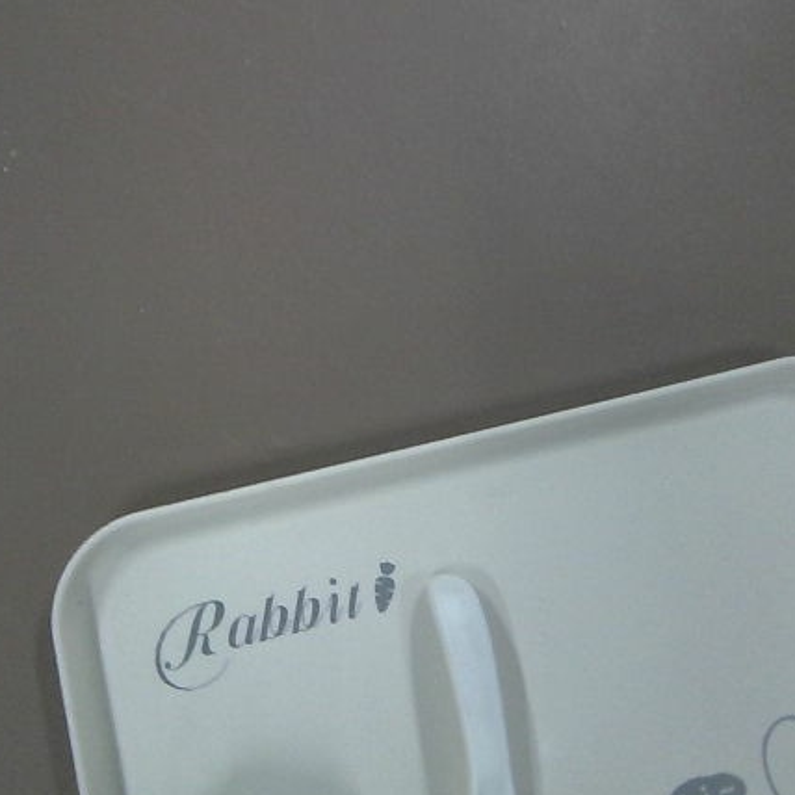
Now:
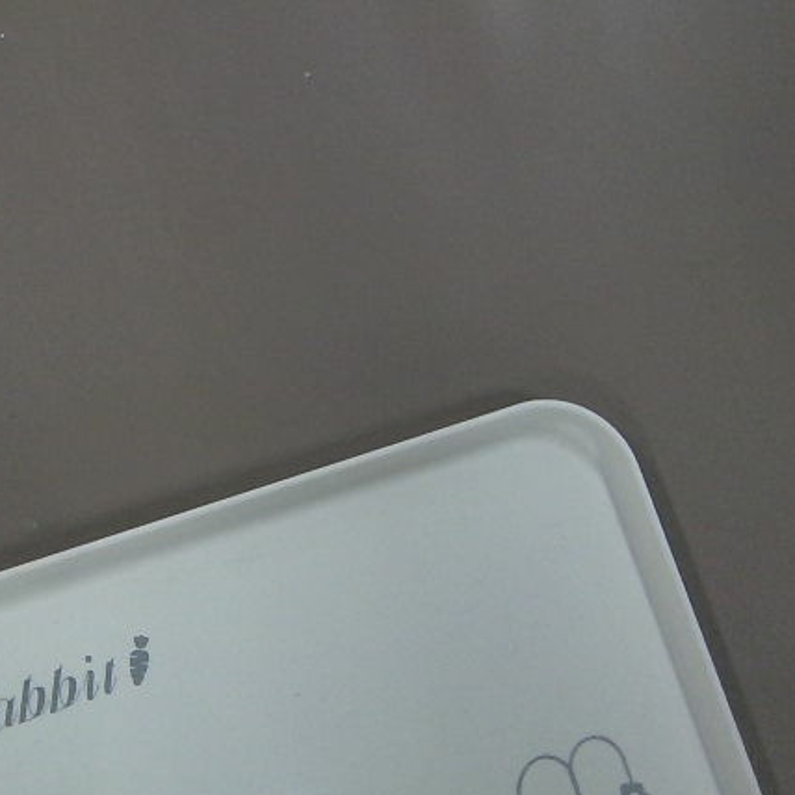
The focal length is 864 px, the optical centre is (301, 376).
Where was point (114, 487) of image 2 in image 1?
[362, 412]
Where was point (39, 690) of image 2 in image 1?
[282, 609]
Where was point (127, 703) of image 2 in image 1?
[370, 629]
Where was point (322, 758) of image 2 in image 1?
[567, 702]
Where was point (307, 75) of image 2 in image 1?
[565, 21]
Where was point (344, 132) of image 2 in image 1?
[600, 80]
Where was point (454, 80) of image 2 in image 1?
[709, 39]
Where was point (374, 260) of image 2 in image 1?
[627, 208]
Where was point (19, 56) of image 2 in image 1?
out of view
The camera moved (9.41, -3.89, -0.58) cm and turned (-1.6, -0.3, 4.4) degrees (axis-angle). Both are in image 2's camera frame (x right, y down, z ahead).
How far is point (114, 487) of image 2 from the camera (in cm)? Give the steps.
Same point in image 1: (362, 412)
Lens distortion: small
Corrected for the turn = (362, 412) rotated by (1.6, 0.3, -4.4) degrees = (368, 383)
Parallax in x = 368 - 114 = 254 px
Pixels from centre = 368 - 301 = 67 px
Depth = (focal length · move right - pixels from centre · move ahead) / parallax = (864 · 9.41 - 67 · (-0.58)) / 254 = (8130.24 - (-38.86)) / 254 = 8169.1 / 254 = 32.2 cm
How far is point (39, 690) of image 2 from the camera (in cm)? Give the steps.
Same point in image 1: (282, 609)
Lens distortion: small
Corrected for the turn = (282, 609) rotated by (1.6, 0.3, -4.4) degrees = (304, 584)
Parallax in x = 304 - 39 = 265 px
Pixels from centre = 304 - 301 = 3 px
Depth = (focal length · move right - pixels from centre · move ahead) / parallax = (864 · 9.41 - 3 · (-0.58)) / 265 = (8130.24 - (-1.74)) / 265 = 8131.98 / 265 = 30.7 cm
